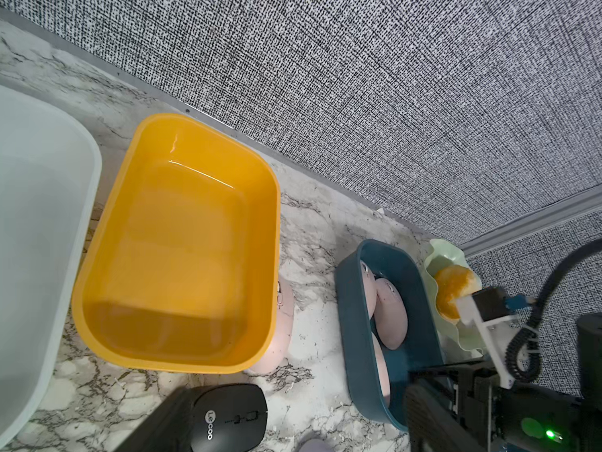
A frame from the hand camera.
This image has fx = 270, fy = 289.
Would a 10 inches advance of the TCP along its approach vector fall short of the yellow tub at 177,287? True or false?
false
Left/right offset of the yellow tub at 177,287 with respect to the end effector? Answer in a sentence.
The horizontal offset in the image from the tool tip to the yellow tub at 177,287 is 4.8 inches to the left.
